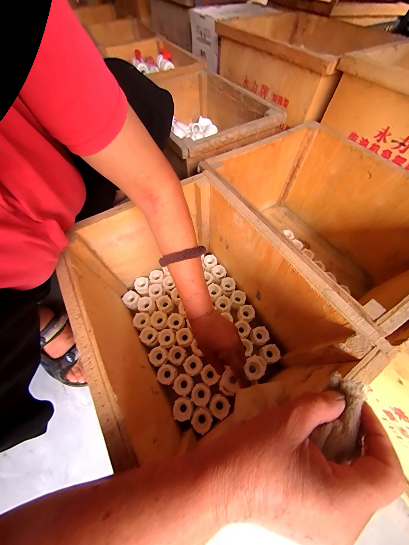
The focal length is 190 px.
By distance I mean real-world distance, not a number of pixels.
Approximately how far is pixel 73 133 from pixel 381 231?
2.058ft

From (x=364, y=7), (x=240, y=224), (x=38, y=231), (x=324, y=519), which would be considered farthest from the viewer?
(x=364, y=7)

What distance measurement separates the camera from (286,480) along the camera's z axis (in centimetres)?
12.2

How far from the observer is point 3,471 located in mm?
363

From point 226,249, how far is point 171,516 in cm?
39.4

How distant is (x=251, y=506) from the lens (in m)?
0.125

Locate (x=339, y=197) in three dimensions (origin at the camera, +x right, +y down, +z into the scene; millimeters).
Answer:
(362, -201, 505)

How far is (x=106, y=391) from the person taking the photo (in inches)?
7.90

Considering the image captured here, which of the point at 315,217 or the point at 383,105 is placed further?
the point at 315,217

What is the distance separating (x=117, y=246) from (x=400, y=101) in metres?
0.607

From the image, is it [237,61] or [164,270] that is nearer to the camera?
[164,270]

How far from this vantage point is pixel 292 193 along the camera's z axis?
2.072 ft

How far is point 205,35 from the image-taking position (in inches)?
27.54

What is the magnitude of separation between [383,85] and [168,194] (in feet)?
1.557

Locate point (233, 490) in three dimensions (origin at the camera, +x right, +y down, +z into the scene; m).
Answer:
(0.019, 0.148, 0.128)

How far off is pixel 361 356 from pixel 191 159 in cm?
48.1

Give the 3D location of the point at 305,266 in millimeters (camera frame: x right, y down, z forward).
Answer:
(145, -8, 272)

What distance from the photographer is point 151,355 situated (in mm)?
413

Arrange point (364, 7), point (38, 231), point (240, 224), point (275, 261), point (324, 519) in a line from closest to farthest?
point (324, 519) → point (38, 231) → point (275, 261) → point (240, 224) → point (364, 7)

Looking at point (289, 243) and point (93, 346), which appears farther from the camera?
point (289, 243)

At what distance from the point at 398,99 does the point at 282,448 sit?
588mm

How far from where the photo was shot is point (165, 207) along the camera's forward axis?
27.1 cm

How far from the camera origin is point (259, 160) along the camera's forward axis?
47.7cm
